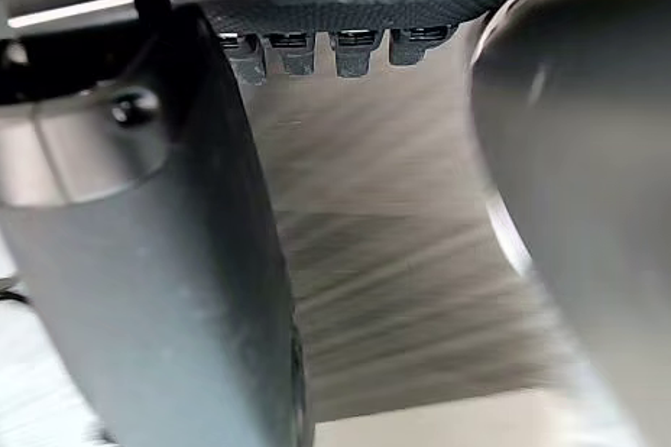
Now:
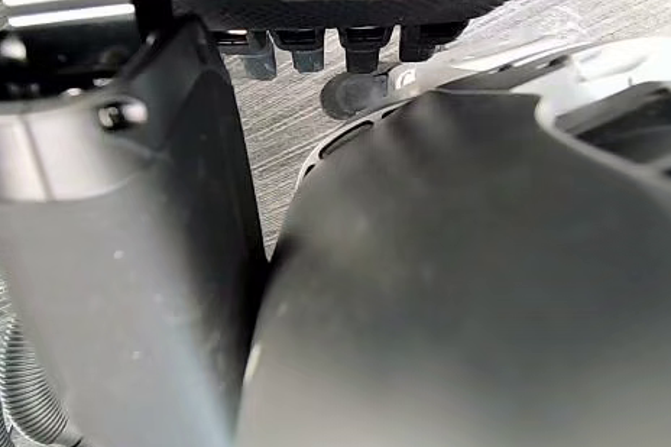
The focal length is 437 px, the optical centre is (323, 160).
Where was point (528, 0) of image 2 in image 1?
out of view
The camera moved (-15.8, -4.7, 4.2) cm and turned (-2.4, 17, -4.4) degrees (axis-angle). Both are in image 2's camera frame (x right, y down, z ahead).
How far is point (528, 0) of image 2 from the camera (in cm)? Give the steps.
In image 1: out of view, so can't triangulate
Estimated depth ≈ 58.3 cm
